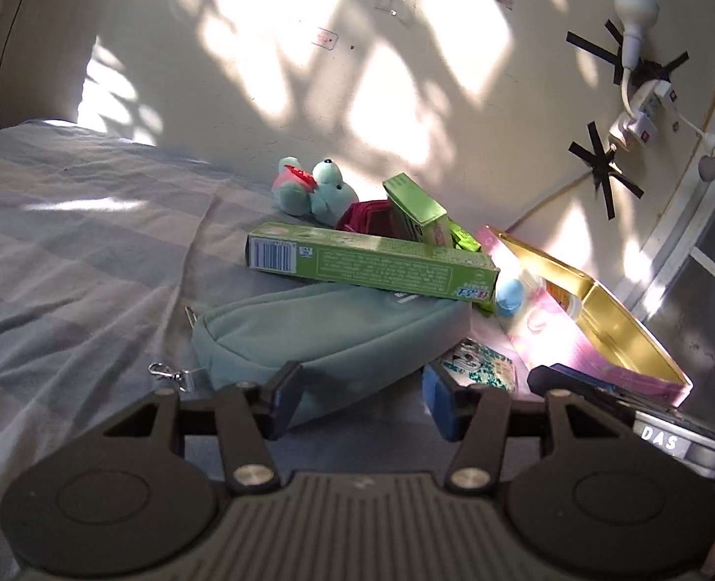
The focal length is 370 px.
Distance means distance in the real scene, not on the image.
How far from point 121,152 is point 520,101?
563 millimetres

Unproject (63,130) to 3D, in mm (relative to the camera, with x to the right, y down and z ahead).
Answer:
(-420, -225, 361)

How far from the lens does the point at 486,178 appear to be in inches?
20.83

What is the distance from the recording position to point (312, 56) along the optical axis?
1.333ft

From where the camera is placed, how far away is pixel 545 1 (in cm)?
36.2

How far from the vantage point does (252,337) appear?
0.620 feet

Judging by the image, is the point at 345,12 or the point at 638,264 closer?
the point at 345,12

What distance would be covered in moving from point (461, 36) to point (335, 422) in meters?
0.490

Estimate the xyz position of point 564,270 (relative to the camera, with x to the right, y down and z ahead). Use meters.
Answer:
(0.366, -0.034, 0.581)

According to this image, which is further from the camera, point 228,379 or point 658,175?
point 658,175

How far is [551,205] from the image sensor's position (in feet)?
1.853

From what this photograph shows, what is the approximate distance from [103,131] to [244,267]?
37.8 cm

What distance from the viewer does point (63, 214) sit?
0.240 m

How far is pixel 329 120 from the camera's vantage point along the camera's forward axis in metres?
0.462

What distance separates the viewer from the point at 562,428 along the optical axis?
7.2 cm

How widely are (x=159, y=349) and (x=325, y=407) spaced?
0.104m

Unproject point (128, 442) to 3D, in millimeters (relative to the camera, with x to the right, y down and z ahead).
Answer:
(-48, 32, 62)

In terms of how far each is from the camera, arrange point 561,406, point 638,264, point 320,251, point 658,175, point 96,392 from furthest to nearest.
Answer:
point 638,264, point 658,175, point 320,251, point 96,392, point 561,406

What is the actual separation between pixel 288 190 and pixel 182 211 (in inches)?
4.56

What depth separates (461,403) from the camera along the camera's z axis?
10.6 cm

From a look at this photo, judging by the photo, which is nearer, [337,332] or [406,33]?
[337,332]

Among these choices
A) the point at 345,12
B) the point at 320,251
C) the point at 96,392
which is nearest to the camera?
the point at 96,392

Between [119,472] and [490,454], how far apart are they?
0.243ft
